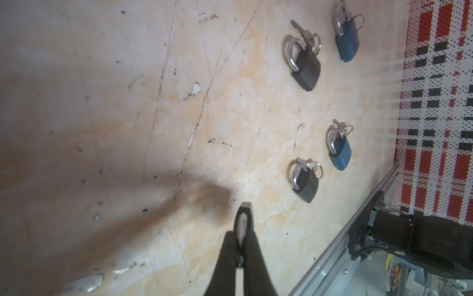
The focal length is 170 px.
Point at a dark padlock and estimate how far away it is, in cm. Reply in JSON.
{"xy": [304, 180], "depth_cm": 19.3}
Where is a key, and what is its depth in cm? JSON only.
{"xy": [308, 36], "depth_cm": 17.7}
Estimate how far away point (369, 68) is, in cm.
29.9
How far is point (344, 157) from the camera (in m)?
0.242
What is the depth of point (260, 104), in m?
0.148
